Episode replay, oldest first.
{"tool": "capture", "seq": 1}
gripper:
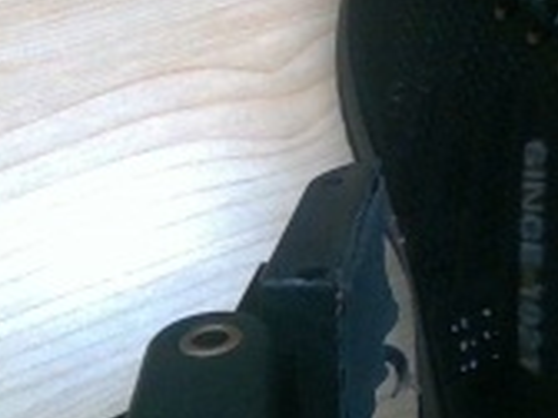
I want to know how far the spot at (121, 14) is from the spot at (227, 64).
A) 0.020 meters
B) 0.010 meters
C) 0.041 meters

C)

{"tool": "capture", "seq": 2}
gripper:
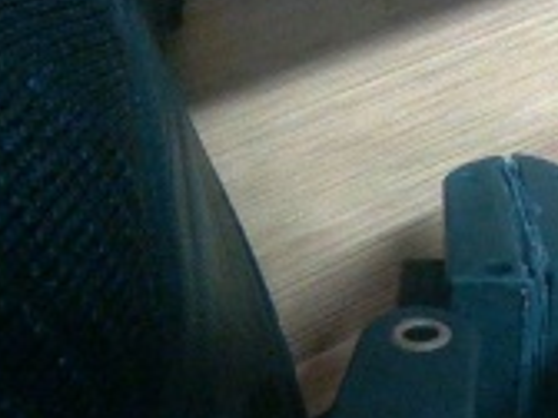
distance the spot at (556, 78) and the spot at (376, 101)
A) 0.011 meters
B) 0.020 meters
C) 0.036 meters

C)

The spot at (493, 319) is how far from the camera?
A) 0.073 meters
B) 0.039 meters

A)

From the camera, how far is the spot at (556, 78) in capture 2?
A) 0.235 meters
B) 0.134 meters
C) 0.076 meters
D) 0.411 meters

B)

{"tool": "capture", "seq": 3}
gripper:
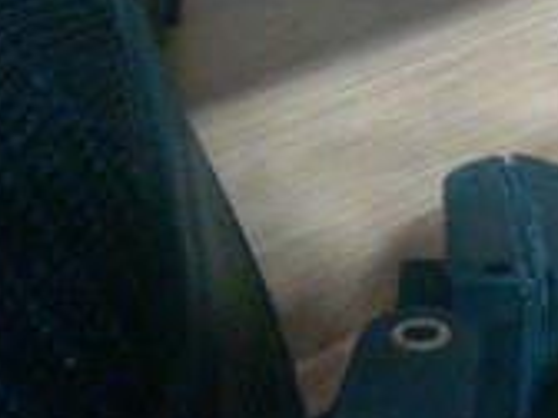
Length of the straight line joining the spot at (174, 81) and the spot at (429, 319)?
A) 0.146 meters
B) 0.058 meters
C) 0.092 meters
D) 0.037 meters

C)

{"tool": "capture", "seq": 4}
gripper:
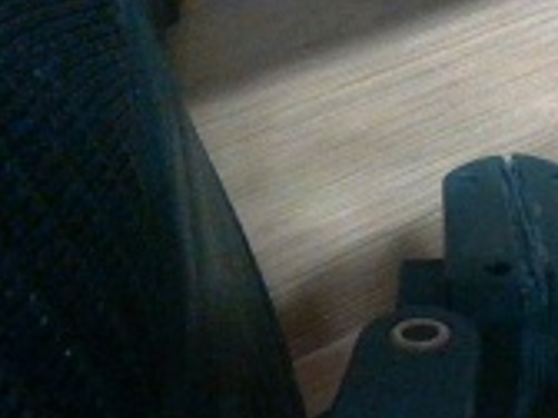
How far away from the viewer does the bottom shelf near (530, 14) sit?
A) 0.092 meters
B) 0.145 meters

B)

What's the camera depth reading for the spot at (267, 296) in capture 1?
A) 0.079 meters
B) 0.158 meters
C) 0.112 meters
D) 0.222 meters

A)

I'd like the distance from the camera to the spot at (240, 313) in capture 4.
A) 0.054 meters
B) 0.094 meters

B)

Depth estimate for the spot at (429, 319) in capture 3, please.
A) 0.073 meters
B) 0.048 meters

A)

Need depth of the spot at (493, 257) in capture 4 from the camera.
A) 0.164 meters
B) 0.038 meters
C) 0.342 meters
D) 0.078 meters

D)

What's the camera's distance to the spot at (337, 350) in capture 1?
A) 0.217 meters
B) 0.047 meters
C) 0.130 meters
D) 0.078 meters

D)

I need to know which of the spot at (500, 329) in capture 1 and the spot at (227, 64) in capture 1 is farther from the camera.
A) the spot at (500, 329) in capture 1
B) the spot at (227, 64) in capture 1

B)

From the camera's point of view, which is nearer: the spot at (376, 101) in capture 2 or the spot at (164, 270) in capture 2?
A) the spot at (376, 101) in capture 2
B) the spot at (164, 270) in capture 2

B)

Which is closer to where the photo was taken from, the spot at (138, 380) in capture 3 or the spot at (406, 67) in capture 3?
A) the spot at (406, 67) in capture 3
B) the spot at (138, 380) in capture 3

B)

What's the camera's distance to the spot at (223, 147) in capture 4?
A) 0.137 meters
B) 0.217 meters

A)

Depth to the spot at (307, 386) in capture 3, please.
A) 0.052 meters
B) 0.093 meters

B)

